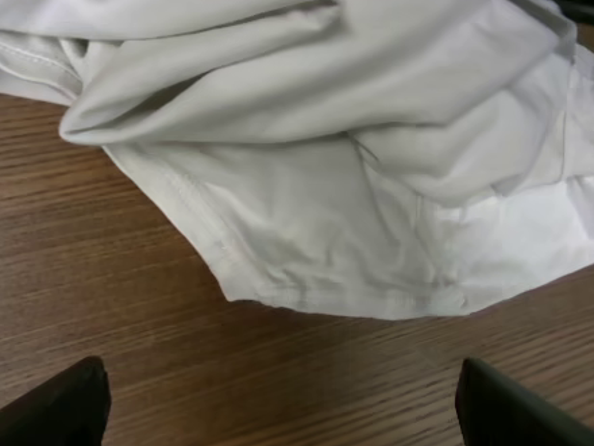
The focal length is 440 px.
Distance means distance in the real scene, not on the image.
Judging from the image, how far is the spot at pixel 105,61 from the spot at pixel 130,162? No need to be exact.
4 cm

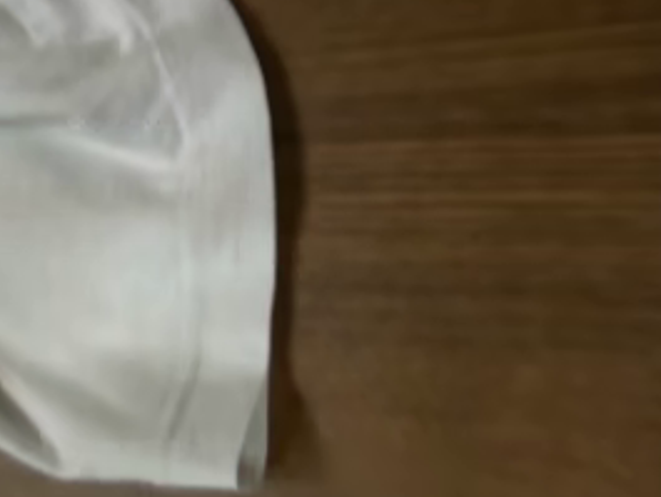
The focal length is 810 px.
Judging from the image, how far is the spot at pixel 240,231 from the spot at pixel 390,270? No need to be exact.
4 cm

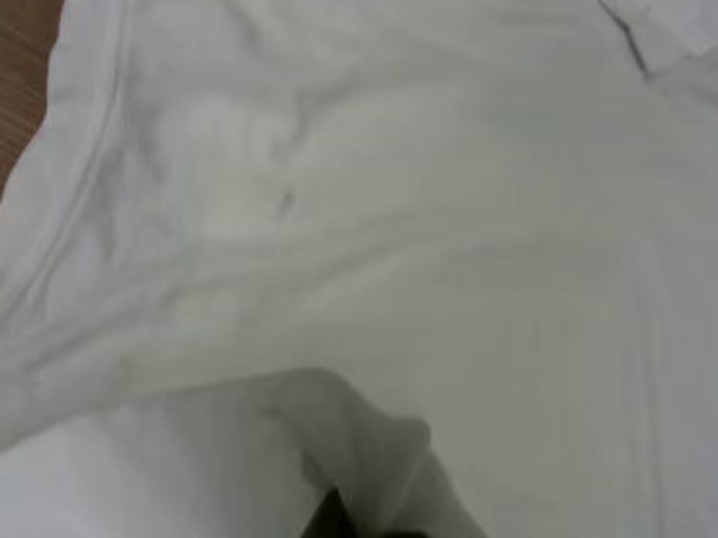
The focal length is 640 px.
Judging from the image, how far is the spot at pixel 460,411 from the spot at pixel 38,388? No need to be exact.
15 cm

